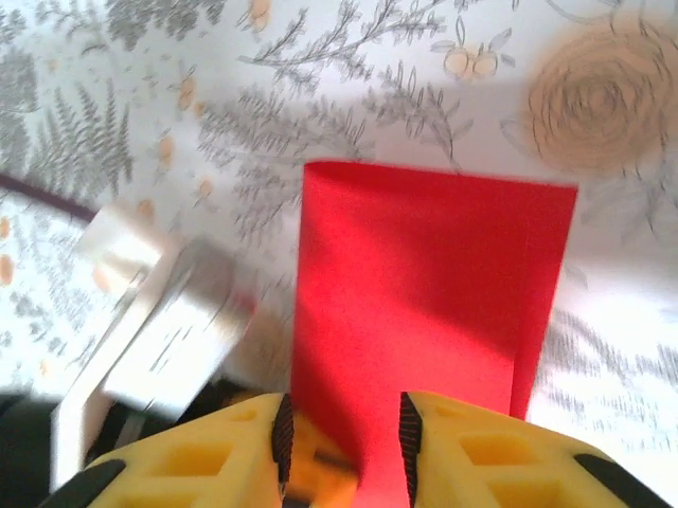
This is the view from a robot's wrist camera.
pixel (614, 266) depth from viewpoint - 124 mm
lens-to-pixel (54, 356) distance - 333 mm
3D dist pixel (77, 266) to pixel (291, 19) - 238 mm
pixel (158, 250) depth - 125 mm
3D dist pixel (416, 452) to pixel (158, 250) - 92 mm
